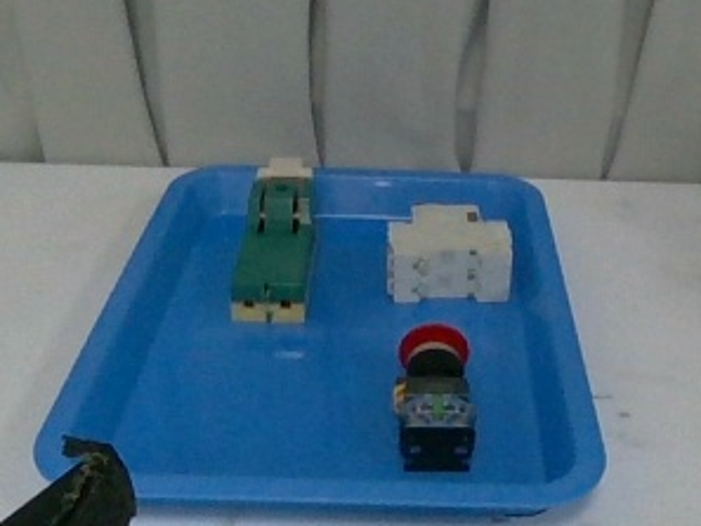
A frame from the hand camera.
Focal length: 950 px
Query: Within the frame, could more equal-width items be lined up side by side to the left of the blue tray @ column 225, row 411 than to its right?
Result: No.
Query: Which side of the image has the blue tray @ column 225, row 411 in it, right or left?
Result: Left.
